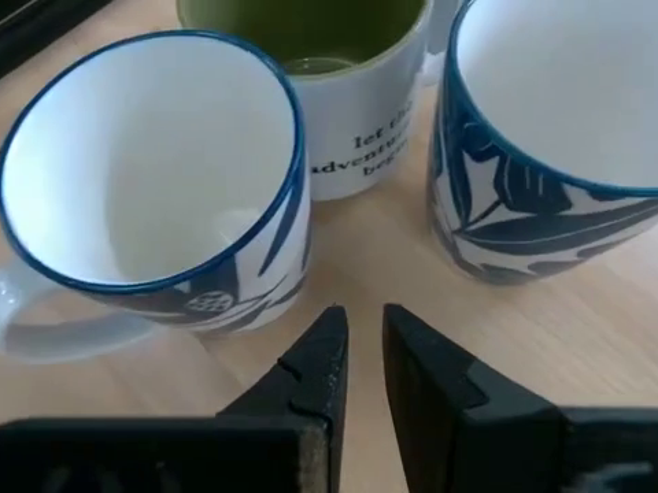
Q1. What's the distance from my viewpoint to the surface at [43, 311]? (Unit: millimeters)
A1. 261 mm

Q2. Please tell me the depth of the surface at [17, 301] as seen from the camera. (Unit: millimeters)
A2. 128 mm

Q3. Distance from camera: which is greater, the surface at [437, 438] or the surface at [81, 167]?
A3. the surface at [81, 167]

